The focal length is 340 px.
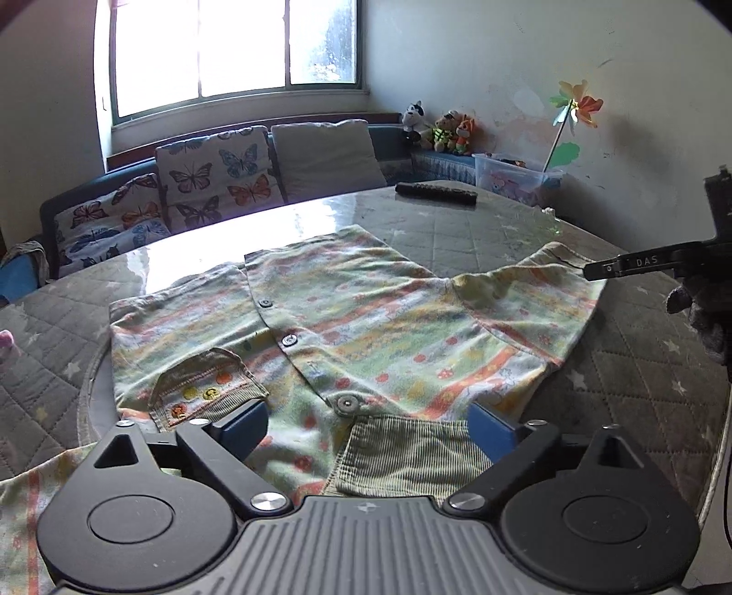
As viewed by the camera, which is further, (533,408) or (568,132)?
(568,132)

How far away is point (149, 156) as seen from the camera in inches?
59.59

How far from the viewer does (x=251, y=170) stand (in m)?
1.56

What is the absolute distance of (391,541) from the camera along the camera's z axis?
0.05 metres

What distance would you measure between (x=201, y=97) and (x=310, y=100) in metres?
0.89

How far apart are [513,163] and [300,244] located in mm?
1599

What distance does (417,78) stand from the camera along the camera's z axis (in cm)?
201.1

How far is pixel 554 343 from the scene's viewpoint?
0.26 metres

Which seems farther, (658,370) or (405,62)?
(405,62)

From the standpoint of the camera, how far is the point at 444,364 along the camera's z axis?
24.6cm

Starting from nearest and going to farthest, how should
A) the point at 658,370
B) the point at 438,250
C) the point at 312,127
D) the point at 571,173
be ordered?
the point at 658,370, the point at 438,250, the point at 571,173, the point at 312,127

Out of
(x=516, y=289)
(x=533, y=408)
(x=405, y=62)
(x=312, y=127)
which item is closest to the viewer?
(x=533, y=408)

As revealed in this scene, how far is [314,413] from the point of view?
0.20 meters

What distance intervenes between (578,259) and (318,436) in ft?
1.35

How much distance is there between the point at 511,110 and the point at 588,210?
723 mm

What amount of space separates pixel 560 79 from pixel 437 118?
0.99 metres

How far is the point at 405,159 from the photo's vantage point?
6.837 ft

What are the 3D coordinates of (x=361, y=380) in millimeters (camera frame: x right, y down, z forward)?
(-6, 40, 234)

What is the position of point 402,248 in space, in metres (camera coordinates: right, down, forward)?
(0.041, -0.093, 0.423)

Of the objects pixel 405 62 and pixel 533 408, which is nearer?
pixel 533 408

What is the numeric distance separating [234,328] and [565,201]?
5.875 ft

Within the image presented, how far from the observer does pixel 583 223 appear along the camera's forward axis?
1.45 m

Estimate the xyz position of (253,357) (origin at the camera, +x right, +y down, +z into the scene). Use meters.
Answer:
(-0.093, 0.028, 0.258)
